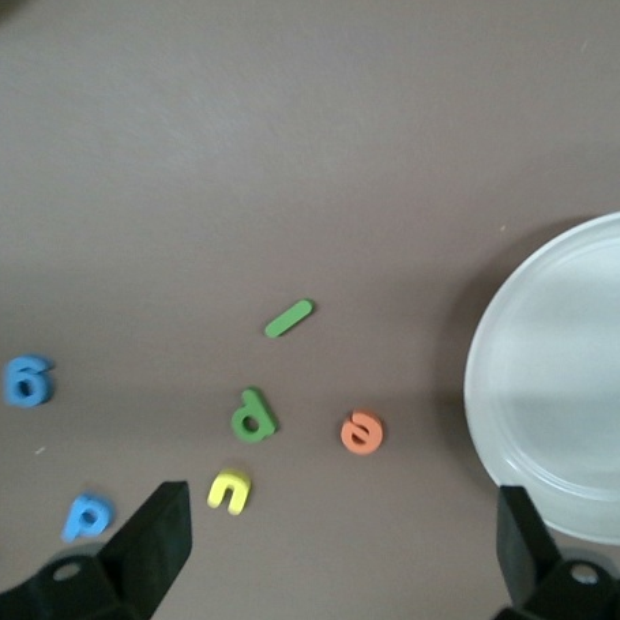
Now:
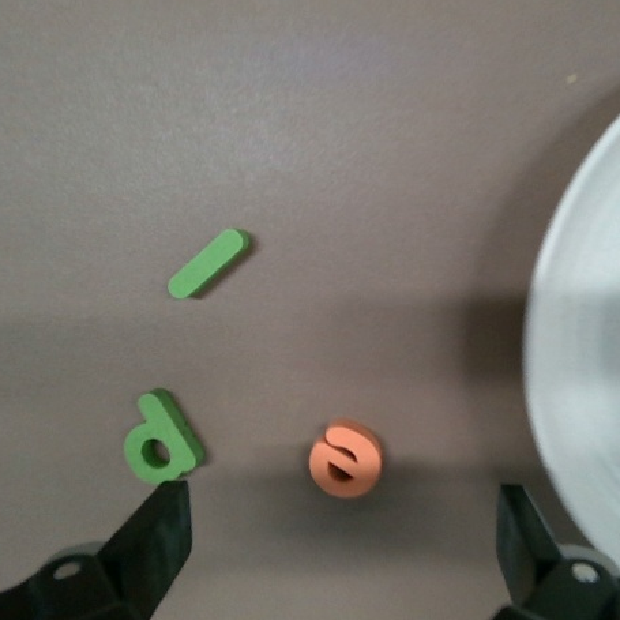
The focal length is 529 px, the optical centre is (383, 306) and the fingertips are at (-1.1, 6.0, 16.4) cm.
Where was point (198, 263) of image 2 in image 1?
[283, 318]
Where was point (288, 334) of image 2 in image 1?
[333, 359]
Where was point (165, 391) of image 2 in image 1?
[257, 388]
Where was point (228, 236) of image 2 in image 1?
[302, 304]
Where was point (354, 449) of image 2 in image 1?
[368, 426]
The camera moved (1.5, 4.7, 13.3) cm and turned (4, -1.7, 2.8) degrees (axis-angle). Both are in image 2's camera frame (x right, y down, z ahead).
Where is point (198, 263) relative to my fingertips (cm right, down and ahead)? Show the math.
Same point in image 1: (283, 318)
Lens distortion: small
Without the rotation = (283, 318) rotated by (-4, 1.7, -2.8) degrees = (300, 359)
Disparity in x = 300 − 198 = 102 px
Pixels from centre = 300 − 383 = -83 px
Depth = (focal length × move right − pixels from centre × move ahead) / disparity = (529 × 1.5 − (-83) × 13.3) / 102 = (793.5 − (-1103.9)) / 102 = 1897.4 / 102 = 18.6 cm
Right of the camera = (x − centre x) × depth / focal length = (198 − 383) × 18.6 / 529 = -6.5 cm
Down from the camera = (y − centre y) × depth / focal length = (263 − 306) × 18.6 / 529 = -1.5 cm
Offset = (right, down, depth) − fingertips = (-6.5, -1.5, 18.6) − (-1.1, 6.0, 16.4) = (-5.4, -7.5, 2.2) cm
Between the fingers? no
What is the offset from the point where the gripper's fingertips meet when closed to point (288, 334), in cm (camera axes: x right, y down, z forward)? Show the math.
Same point in image 1: (333, 359)
Lens distortion: small
Without the rotation = (333, 359) rotated by (-4, 1.7, -2.8) degrees = (352, 398)
Disparity in x = 352 − 288 = 64 px
Pixels from centre = 352 − 383 = -31 px
Depth = (focal length × move right − pixels from centre × move ahead) / disparity = (529 × 1.5 − (-31) × 13.3) / 64 = (793.5 − (-412.3)) / 64 = 1205.8 / 64 = 18.8 cm
Right of the camera = (x − centre x) × depth / focal length = (288 − 383) × 18.8 / 529 = -3.4 cm
Down from the camera = (y − centre y) × depth / focal length = (334 − 306) × 18.8 / 529 = 1.0 cm
Offset = (right, down, depth) − fingertips = (-3.4, 1.0, 18.8) − (-1.1, 6.0, 16.4) = (-2.3, -5.0, 2.4) cm
Between the fingers? no
